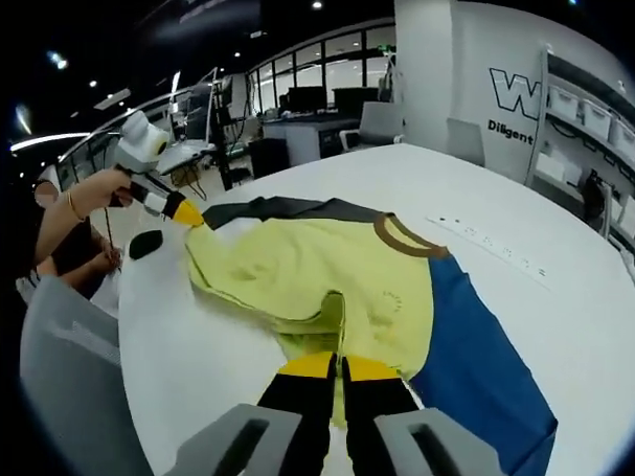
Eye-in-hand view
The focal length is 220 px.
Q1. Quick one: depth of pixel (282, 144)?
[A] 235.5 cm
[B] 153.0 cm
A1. [A]

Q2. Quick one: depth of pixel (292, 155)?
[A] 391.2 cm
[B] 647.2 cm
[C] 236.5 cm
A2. [C]

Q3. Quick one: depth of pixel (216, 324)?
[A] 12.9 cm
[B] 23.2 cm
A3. [B]

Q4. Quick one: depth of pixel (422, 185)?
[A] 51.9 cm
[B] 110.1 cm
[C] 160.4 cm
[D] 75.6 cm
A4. [A]

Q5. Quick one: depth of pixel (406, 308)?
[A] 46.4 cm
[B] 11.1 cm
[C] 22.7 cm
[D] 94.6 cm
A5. [C]

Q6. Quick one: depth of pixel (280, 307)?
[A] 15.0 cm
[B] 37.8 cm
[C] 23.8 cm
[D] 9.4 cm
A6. [C]

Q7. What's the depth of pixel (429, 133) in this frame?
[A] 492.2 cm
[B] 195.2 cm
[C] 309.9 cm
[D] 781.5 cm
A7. [B]

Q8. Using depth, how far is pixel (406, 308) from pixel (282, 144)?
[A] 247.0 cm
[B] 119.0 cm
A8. [A]

